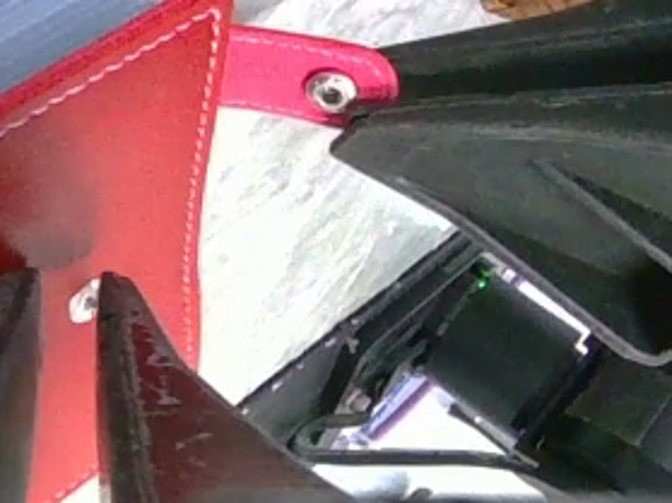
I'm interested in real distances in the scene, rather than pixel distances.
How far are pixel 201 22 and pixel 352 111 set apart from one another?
0.077m

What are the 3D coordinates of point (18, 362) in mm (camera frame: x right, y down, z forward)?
(-35, 12, 111)

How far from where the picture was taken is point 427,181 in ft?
0.699

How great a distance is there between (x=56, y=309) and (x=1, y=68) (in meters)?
0.039

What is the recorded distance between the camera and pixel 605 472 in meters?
0.478

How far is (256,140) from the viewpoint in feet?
0.851

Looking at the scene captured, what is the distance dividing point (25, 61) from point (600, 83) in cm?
11.8

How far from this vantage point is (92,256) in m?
0.150

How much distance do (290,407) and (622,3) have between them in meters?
0.276

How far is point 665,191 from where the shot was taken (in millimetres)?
209

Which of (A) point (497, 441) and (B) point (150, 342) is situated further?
(A) point (497, 441)

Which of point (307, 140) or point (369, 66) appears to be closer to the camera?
point (369, 66)

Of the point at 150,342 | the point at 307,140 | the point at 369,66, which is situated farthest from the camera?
the point at 307,140

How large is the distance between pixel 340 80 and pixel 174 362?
104mm

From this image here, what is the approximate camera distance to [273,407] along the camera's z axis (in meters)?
0.423

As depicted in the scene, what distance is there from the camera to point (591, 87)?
0.684ft

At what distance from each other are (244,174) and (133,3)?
12.4 centimetres

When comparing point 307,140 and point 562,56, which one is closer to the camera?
point 562,56

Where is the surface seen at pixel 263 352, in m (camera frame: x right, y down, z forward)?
(-0.027, 0.036, 0.376)

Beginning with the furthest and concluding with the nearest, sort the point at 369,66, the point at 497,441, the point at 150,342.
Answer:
the point at 497,441
the point at 369,66
the point at 150,342

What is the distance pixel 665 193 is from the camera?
21.0 cm

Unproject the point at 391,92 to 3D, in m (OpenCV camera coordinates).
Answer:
(0.010, -0.031, 0.208)

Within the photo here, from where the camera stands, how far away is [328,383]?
0.474 meters
